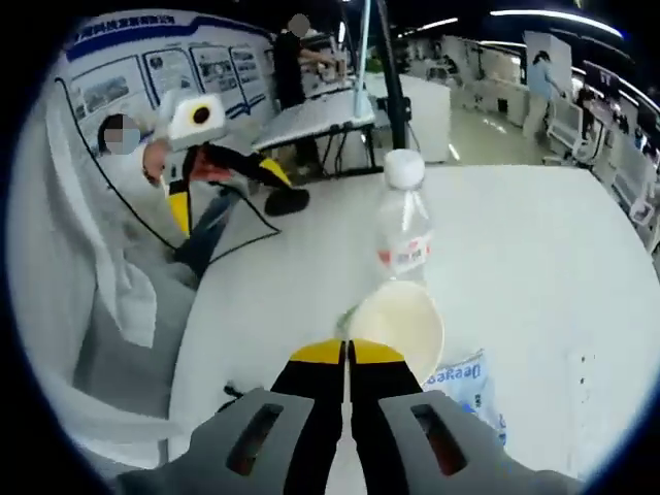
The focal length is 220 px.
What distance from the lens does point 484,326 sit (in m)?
0.212

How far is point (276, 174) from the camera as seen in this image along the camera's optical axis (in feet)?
0.778

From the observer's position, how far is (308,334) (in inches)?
9.90

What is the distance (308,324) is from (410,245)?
6.36 inches

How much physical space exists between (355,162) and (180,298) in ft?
5.512

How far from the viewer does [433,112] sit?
58.37 inches

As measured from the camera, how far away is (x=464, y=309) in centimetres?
23.4

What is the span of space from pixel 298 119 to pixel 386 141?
1.886 m

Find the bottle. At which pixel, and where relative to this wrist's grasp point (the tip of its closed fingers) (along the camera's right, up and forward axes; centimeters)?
(404, 232), offset (4.3, 6.2, 5.5)

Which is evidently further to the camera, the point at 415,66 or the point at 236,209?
the point at 415,66

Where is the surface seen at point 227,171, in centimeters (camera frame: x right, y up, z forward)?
(-15.6, 9.3, 25.7)

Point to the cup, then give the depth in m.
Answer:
(403, 320), 0.125 m

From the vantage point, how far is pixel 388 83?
0.397 metres

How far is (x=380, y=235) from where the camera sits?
20.3 cm

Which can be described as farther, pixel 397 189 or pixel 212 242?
pixel 212 242

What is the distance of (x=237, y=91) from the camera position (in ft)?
7.777

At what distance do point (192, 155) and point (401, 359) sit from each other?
0.949ft

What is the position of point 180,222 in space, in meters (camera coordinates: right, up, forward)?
(-0.144, 0.016, 0.156)

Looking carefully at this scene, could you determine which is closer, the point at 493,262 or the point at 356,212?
the point at 493,262
